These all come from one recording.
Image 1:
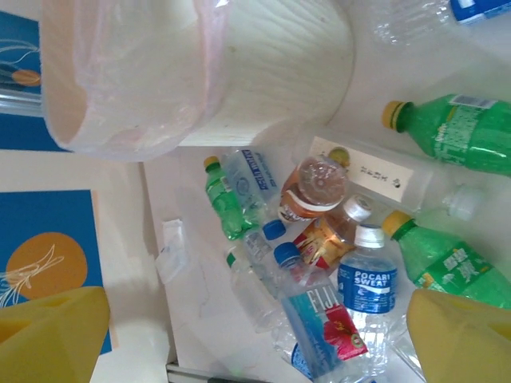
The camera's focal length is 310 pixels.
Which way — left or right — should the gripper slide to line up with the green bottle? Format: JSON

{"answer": "right"}

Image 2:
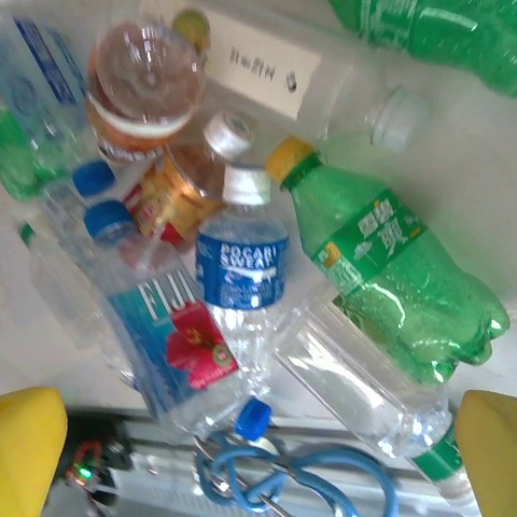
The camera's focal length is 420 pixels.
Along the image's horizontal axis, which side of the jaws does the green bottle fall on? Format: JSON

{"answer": "right"}

